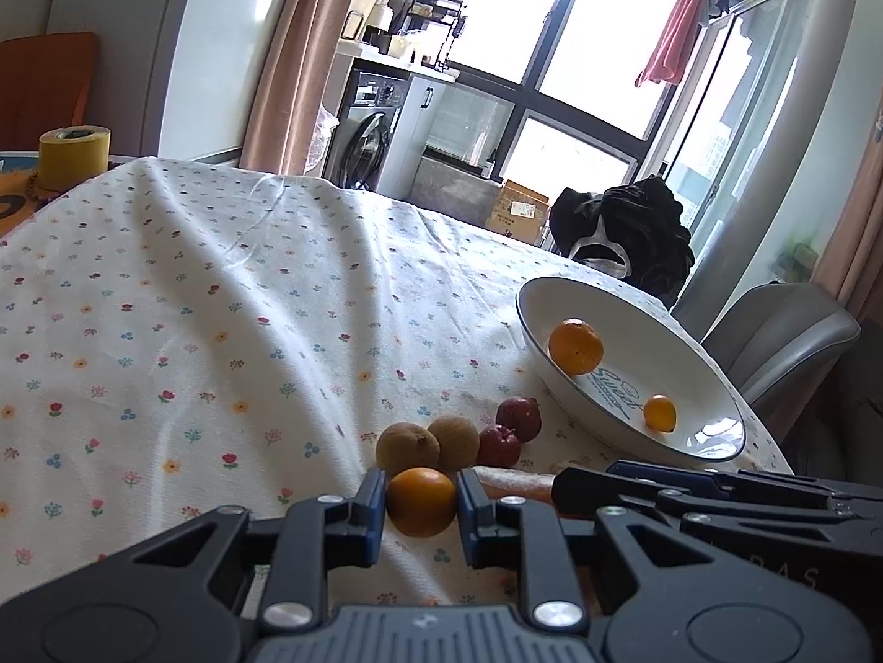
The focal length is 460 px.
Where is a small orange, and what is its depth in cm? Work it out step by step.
Location: (421, 501)
Edges: (421, 467), (421, 538)
Size in pixels = 538 - 467 = 71 px
Physical size ≈ 2.1 cm
Distance from the camera = focal length × physical size / size in pixels = 460 × 2.1 / 71 = 13.6 cm
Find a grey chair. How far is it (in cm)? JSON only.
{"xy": [782, 342], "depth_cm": 91.6}
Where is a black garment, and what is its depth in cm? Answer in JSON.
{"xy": [621, 236], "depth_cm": 115.7}
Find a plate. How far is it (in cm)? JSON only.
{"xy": [634, 354], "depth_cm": 37.5}
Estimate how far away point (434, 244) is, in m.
0.448
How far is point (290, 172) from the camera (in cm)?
120.8
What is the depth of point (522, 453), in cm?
24.6
